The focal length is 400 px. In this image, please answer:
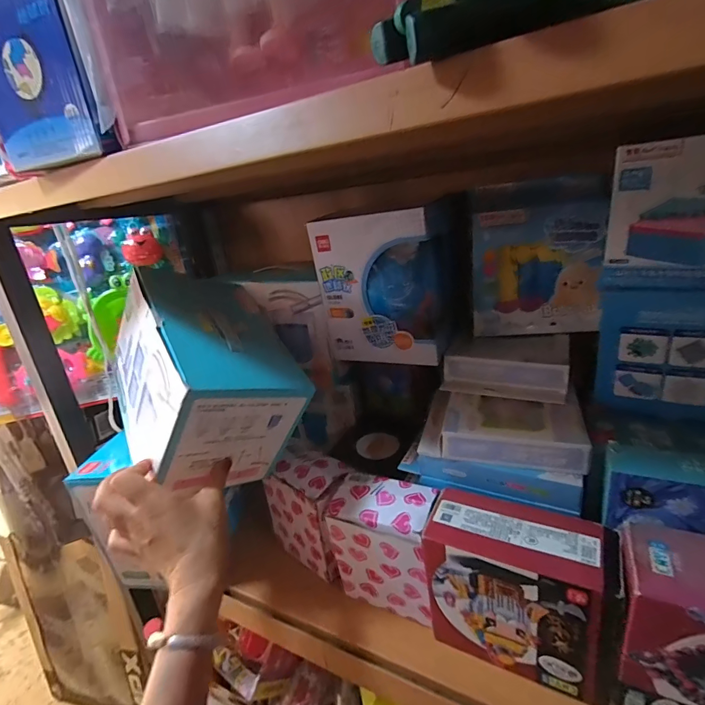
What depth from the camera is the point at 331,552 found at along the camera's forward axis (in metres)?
0.46

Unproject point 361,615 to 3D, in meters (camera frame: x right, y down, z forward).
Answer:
(0.010, 0.293, 0.444)

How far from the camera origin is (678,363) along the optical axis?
0.38 m

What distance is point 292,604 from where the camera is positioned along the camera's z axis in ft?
1.55

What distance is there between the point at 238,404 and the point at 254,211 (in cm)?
45.0

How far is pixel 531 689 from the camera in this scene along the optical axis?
1.176 feet

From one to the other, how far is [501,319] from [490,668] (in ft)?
1.23

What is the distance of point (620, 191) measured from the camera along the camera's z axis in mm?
364

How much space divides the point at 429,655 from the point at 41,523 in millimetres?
797

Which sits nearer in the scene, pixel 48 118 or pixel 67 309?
pixel 48 118

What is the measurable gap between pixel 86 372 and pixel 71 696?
2.813 feet

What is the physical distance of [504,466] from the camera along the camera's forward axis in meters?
0.39

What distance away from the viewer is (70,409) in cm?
53.3

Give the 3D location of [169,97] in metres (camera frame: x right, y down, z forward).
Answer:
(-0.141, -0.196, 0.305)

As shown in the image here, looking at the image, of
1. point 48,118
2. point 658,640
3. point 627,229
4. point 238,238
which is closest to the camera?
point 658,640

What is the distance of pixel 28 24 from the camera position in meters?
0.29

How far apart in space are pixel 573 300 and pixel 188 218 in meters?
0.66

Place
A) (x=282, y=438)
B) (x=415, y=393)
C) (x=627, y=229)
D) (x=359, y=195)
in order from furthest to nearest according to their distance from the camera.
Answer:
(x=359, y=195), (x=415, y=393), (x=282, y=438), (x=627, y=229)

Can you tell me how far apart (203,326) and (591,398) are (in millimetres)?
426

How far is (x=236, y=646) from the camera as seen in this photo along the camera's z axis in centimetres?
65.3

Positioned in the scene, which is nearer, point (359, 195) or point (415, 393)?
point (415, 393)

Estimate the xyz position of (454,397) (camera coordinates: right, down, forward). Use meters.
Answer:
(0.117, 0.052, 0.457)

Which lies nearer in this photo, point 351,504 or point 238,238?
point 351,504
